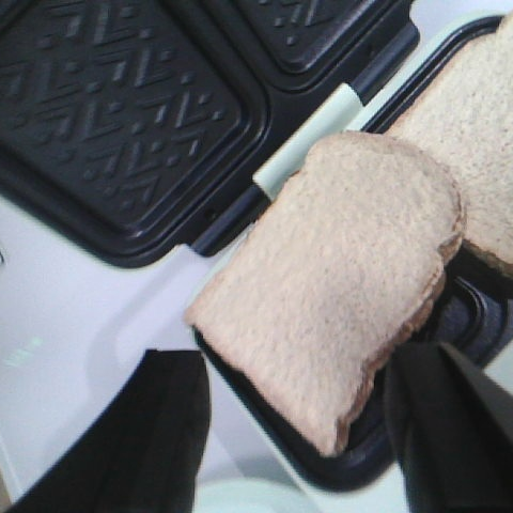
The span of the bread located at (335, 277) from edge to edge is 13.2 cm.
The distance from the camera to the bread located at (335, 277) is 24.6 cm.
